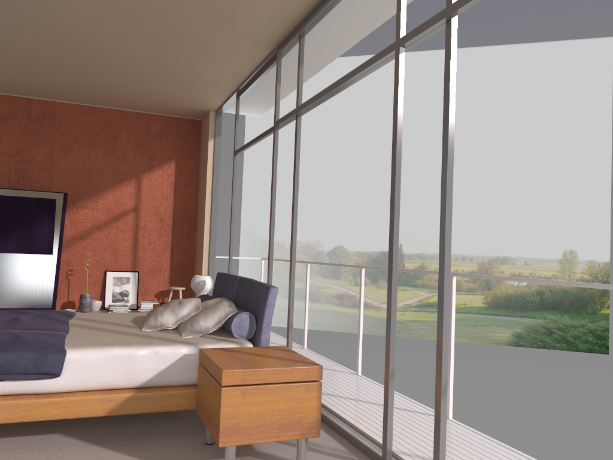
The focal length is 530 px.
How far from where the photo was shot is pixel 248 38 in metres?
4.95

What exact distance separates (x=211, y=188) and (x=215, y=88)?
5.15 feet

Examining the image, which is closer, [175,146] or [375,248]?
[175,146]

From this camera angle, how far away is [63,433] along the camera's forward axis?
331 cm

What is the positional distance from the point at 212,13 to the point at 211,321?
2.56 metres

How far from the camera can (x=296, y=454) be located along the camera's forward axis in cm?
311

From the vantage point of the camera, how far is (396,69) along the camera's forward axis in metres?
3.05

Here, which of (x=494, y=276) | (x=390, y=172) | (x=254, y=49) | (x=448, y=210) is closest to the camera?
(x=448, y=210)

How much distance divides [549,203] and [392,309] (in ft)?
69.2

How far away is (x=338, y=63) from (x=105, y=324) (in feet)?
74.2

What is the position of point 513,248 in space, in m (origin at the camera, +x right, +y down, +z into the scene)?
(8.61, 0.76, 22.09)

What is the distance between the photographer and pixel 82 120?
7.48 m

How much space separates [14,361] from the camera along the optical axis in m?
2.96

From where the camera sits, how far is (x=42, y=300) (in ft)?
22.3

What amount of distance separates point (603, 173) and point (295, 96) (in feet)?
45.0

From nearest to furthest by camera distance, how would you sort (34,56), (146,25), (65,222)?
(146,25) < (34,56) < (65,222)

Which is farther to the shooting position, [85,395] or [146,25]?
[146,25]

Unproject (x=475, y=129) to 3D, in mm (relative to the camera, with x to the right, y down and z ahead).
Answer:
(7235, -4305, 22792)

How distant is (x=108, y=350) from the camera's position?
10.4ft

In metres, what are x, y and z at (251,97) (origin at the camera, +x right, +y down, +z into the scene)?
(-0.71, -1.71, 6.86)

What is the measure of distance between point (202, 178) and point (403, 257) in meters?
16.7

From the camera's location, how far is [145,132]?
307 inches

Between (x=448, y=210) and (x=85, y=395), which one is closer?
(x=448, y=210)
